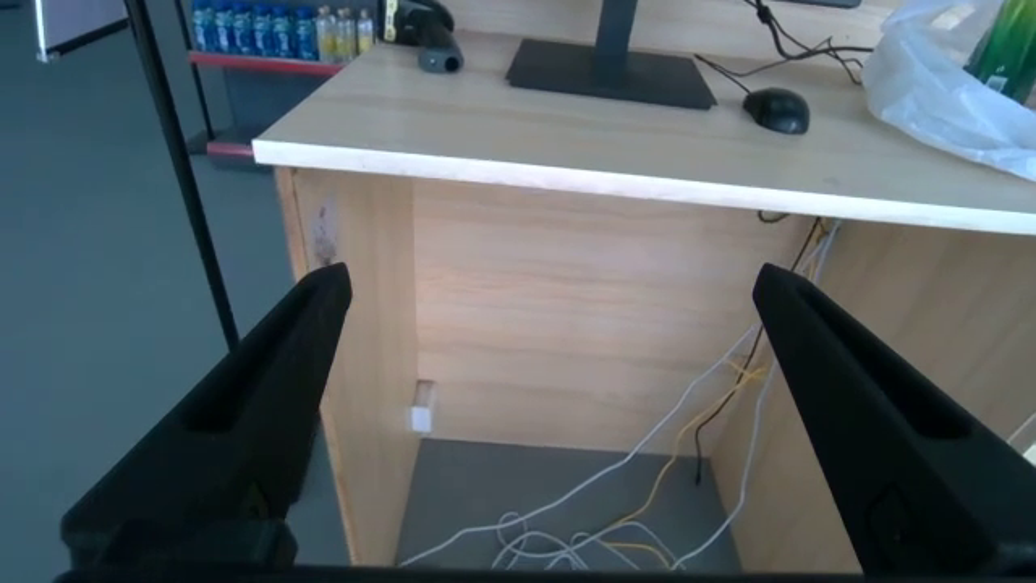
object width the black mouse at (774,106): 0.057 metres
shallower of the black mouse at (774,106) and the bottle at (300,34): the black mouse
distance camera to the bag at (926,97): 0.499 metres
